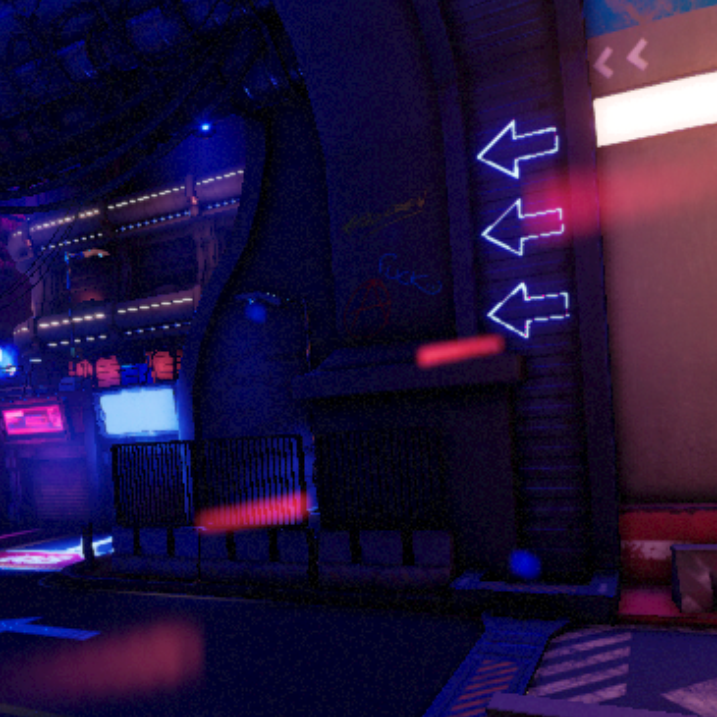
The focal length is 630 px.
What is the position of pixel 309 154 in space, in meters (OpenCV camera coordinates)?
(-1.24, -5.16, 16.85)

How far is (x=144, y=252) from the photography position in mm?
29970

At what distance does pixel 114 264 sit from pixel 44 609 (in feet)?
69.7

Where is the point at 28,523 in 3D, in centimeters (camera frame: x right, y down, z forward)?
(-1289, 655, 2433)

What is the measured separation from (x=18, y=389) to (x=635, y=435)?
22064mm

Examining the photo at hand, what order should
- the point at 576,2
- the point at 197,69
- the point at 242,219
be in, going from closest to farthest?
the point at 576,2 < the point at 197,69 < the point at 242,219

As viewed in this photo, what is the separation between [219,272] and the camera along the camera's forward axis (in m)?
17.5

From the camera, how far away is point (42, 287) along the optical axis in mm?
32197

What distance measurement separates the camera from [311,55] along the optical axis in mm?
12433

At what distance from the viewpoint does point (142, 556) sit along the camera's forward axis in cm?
1324

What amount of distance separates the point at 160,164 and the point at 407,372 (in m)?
22.7

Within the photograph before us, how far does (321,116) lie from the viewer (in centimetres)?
1291

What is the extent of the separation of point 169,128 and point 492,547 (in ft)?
40.6

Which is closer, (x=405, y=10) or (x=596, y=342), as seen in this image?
(x=596, y=342)

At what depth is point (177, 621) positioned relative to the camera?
33.8 feet

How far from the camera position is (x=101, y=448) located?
72.4 ft

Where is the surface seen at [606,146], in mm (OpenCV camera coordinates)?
(4351, -3651, 11361)

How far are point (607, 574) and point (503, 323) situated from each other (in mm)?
4607

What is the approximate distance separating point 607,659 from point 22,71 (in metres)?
17.2

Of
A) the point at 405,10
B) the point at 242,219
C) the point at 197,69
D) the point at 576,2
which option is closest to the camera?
the point at 576,2

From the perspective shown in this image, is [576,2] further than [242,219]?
No

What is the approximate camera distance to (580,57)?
10.7m
